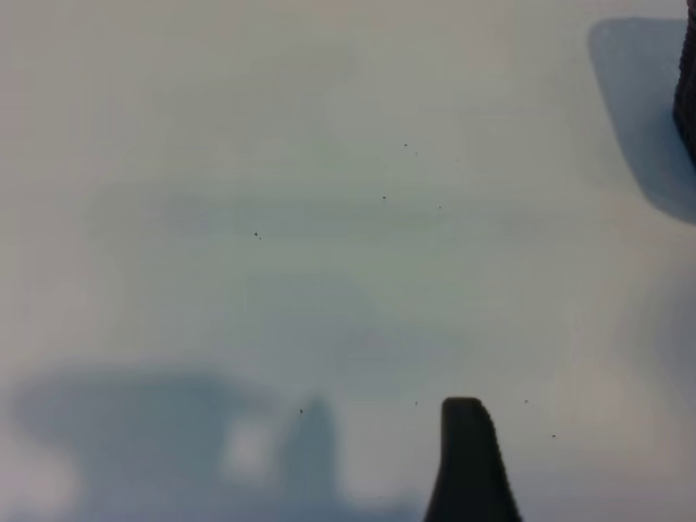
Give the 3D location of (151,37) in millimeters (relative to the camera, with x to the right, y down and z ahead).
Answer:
(-121, -124, 336)

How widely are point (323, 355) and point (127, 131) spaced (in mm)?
163

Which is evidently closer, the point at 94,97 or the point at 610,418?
the point at 610,418

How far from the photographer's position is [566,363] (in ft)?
0.842

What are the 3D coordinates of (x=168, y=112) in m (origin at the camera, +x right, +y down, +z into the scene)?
(-0.103, -0.074, 0.311)

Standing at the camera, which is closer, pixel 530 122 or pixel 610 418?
pixel 610 418

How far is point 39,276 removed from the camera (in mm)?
263

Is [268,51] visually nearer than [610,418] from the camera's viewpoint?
No

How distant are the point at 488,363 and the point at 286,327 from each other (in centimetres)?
9.3

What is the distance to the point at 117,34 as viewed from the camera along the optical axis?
1.102 ft

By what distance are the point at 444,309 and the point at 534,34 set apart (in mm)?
201

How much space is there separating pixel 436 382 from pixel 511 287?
6.1 cm

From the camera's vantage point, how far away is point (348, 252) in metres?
0.276

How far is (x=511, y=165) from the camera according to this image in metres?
0.307

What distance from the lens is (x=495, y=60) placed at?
1.127 ft

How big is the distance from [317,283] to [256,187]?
6.3cm

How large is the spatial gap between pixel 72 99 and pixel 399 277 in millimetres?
205

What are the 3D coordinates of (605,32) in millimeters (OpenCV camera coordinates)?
(160, -137, 362)

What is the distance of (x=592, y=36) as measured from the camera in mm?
360

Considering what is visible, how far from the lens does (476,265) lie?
0.909 feet

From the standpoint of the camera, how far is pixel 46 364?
24.5 centimetres
